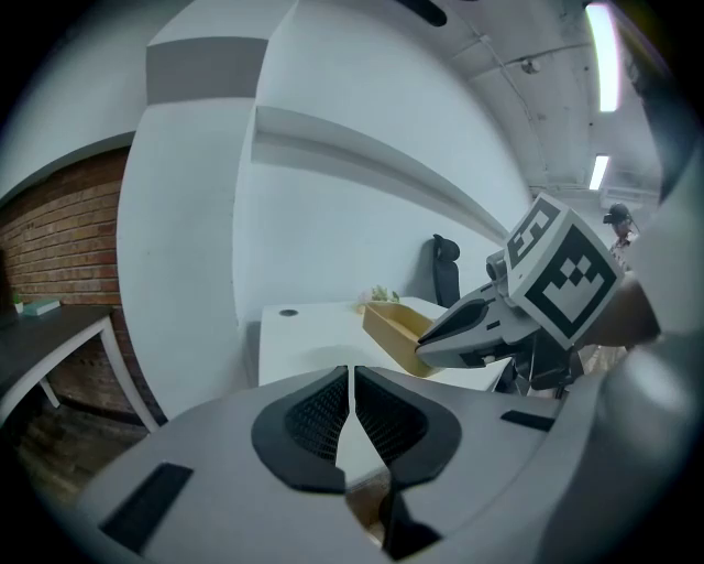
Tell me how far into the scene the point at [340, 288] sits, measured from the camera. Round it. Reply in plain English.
From where the picture was taken, the point at [340, 288] is about 82 cm away.
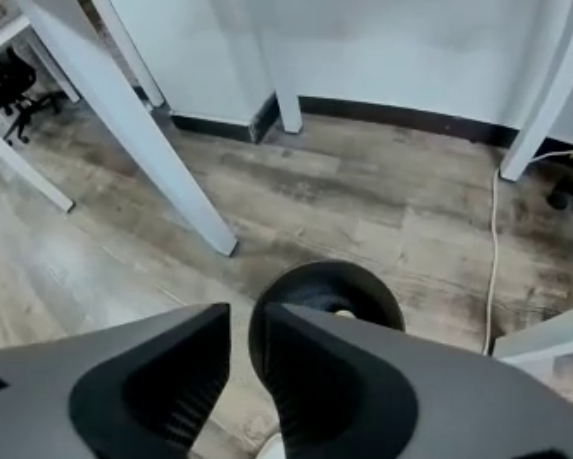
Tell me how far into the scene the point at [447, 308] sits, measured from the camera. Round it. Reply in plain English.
From where the picture was taken, the point at [447, 308] is about 59 cm away.
